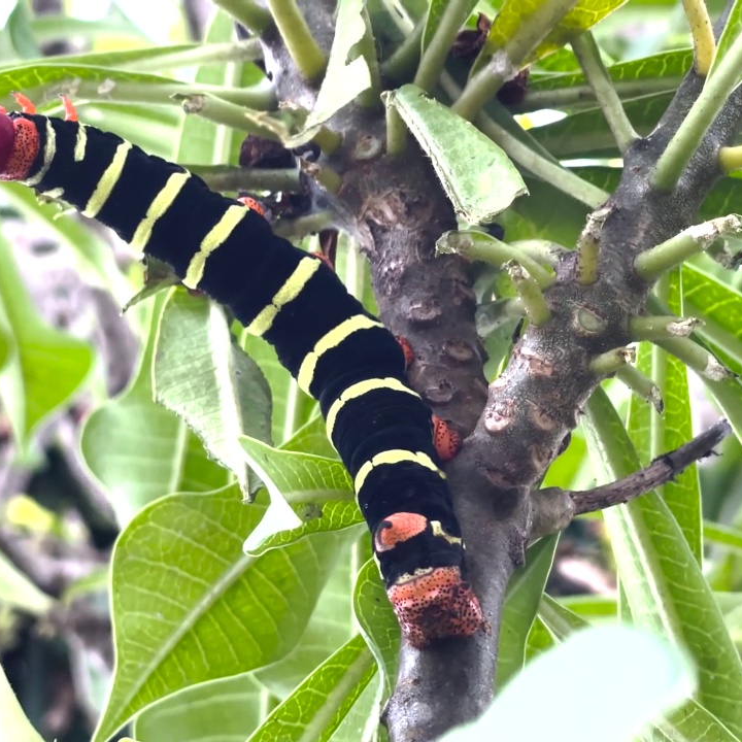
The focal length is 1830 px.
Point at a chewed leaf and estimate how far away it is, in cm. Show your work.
Position in the image: (460, 156)
Edges: (400, 88), (505, 207)
Size in pixels = sqrt((505 - 400)**2 + (207 - 88)**2) = 159 px
Real size ~ 2.7 cm
Distance from the camera = focal length * real size / size in pixels = 1830 * 2.7 / 159 = 31.1 cm
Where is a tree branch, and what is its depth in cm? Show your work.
Position in the image: (622, 488)
Edges: (530, 526), (731, 433)
Size in pixels = sqrt((731 - 530)**2 + (526 - 433)**2) = 221 px
Real size ~ 3.9 cm
Distance from the camera = focal length * real size / size in pixels = 1830 * 3.9 / 221 = 32.3 cm
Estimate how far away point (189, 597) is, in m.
0.36
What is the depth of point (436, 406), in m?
0.34
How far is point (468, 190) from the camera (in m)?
0.30
